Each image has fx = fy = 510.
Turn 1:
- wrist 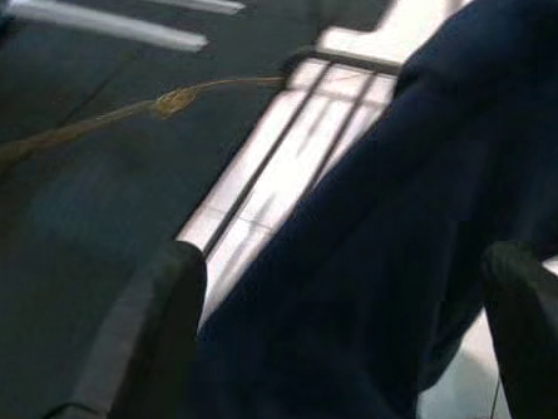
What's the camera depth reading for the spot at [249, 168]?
1028mm.

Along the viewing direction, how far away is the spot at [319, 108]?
1144mm.

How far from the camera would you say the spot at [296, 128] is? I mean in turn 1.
1102mm.

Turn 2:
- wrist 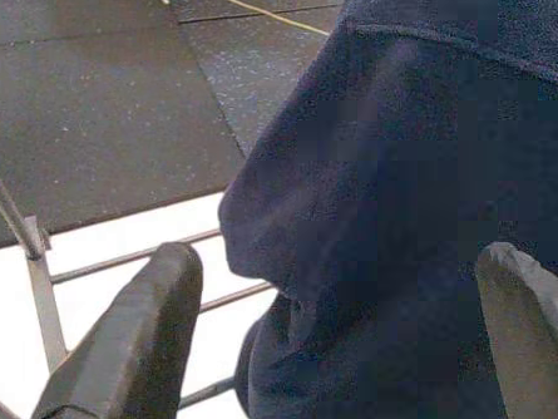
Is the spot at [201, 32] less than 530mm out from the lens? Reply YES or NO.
NO.

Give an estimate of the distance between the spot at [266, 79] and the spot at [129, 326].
987mm.

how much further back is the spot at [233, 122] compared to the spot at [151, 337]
878mm.

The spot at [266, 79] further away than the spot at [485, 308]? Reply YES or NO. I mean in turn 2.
YES.

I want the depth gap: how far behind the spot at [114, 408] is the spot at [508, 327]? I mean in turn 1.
21mm.

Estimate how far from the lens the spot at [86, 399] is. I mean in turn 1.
67mm.

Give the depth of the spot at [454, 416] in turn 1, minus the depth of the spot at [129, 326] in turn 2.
693mm.

